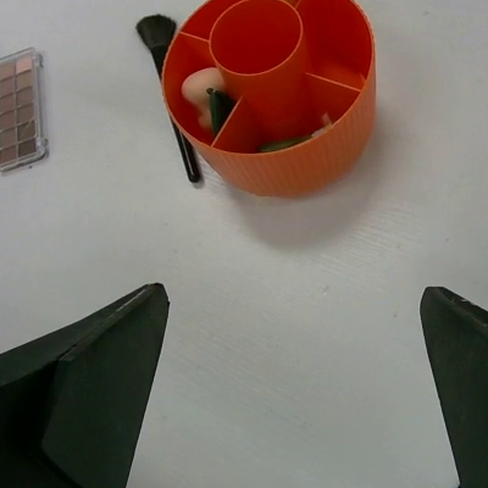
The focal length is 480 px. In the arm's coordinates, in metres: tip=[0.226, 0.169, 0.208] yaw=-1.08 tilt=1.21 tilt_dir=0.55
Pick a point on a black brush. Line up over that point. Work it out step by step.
Black brush: pixel (155, 29)
Where the gripper would land: (345, 356)
Error right in the picture ~ -0.168 m
Error up in the picture ~ 0.307 m
Picture right, in the arm's axes = (cos(yaw), sin(yaw)) = (cos(-1.08), sin(-1.08)) = (0.471, -0.882)
Picture up, in the arm's axes = (-sin(yaw), cos(yaw)) = (0.882, 0.471)
Move = error right * picture right + error up * picture up = -0.168 * (0.471, -0.882) + 0.307 * (0.882, 0.471) = (0.192, 0.293) m
New position = tip + move = (0.226, 0.169) + (0.192, 0.293) = (0.418, 0.462) m
Distance to move = sqrt(0.192**2 + 0.293**2) = 0.350 m
Lined up to begin with (within 0.02 m)? 0.350 >= 0.02, so no
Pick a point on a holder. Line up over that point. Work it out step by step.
Holder: pixel (293, 62)
Where the gripper would land: (345, 356)
Error right in the picture ~ -0.017 m
Error up in the picture ~ 0.166 m
Picture right, in the arm's axes = (cos(yaw), sin(yaw)) = (cos(-1.08), sin(-1.08)) = (0.471, -0.882)
Picture up, in the arm's axes = (-sin(yaw), cos(yaw)) = (0.882, 0.471)
Move = error right * picture right + error up * picture up = -0.017 * (0.471, -0.882) + 0.166 * (0.882, 0.471) = (0.138, 0.093) m
New position = tip + move = (0.226, 0.169) + (0.138, 0.093) = (0.364, 0.262) m
Distance to move = sqrt(0.138**2 + 0.093**2) = 0.166 m
Lined up to begin with (within 0.02 m)? 0.166 >= 0.02, so no
